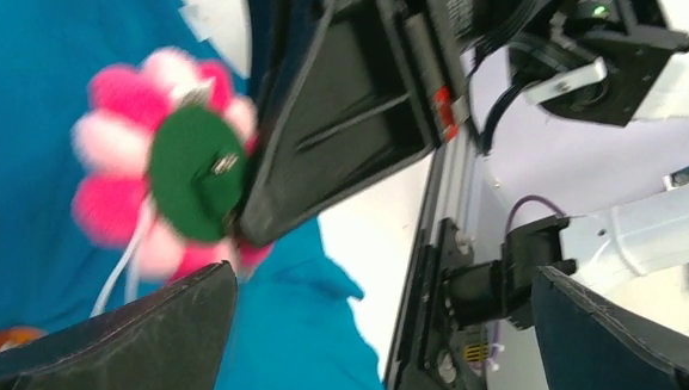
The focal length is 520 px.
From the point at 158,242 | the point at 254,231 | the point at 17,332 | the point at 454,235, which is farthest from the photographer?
the point at 454,235

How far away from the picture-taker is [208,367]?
13.2cm

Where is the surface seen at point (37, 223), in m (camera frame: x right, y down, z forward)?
(-0.141, 0.014, 0.253)

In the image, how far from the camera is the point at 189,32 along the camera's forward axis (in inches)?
14.15

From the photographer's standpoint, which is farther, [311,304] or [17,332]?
[311,304]

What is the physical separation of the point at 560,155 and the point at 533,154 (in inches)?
1.57

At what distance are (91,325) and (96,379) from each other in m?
0.018

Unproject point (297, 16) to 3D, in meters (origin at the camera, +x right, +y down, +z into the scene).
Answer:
(-0.015, -0.061, 0.180)

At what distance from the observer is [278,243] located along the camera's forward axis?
362mm

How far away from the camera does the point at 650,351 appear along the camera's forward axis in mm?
78

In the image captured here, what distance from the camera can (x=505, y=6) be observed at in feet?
0.783

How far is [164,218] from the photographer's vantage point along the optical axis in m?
0.141

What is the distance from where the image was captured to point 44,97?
275 mm

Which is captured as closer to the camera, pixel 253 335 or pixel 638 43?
pixel 638 43

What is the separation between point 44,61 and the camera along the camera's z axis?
0.924ft

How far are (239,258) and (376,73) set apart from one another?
8.4 centimetres

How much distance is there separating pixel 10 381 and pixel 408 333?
0.425m

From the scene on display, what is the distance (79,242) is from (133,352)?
0.190m

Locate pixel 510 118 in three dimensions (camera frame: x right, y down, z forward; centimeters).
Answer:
(23.8, -10.9, 72.2)

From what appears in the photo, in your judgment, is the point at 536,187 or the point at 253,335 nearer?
the point at 253,335

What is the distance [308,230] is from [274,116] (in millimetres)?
231

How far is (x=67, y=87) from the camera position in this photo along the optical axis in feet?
0.938

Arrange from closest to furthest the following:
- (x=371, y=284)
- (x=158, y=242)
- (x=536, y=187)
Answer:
1. (x=158, y=242)
2. (x=371, y=284)
3. (x=536, y=187)
